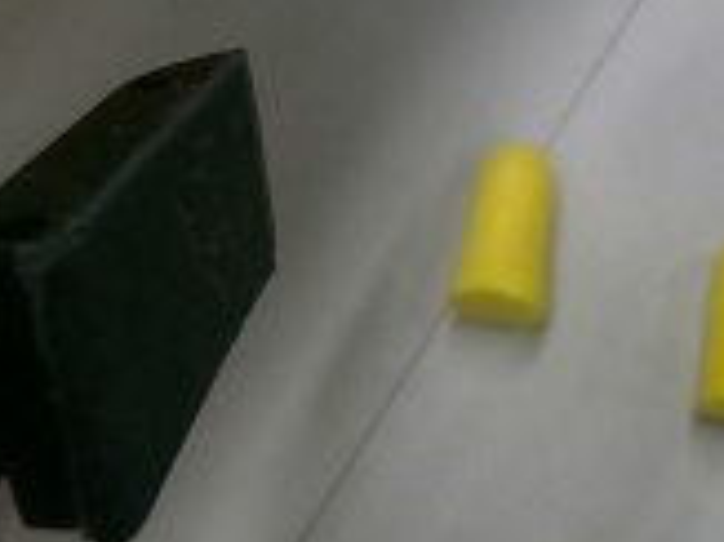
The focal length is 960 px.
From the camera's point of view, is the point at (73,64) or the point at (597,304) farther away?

point at (73,64)

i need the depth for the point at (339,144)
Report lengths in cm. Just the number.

14.0

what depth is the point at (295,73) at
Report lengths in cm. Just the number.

14.4

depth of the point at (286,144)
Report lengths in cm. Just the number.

14.1

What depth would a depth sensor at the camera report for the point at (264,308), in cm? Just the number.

13.3

